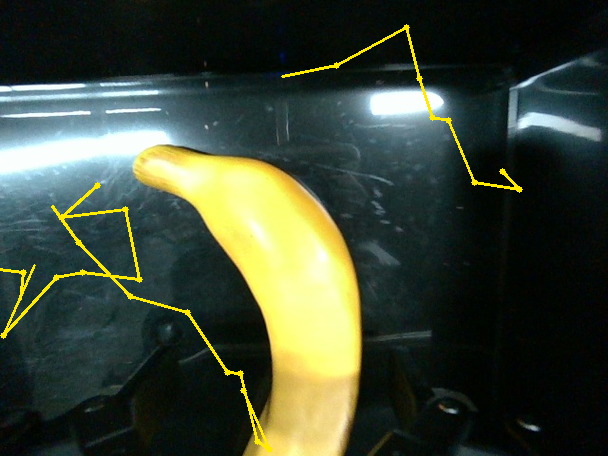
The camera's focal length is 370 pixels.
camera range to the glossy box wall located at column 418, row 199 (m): 0.15
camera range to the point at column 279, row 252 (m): 0.12
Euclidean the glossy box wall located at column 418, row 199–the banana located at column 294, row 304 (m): 0.07
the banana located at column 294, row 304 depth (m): 0.12
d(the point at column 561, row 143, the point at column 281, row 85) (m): 0.11
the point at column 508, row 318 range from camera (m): 0.16
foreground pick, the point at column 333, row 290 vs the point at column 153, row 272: point at column 333, row 290
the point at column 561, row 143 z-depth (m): 0.13
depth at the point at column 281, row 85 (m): 0.15
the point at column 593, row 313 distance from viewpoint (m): 0.13
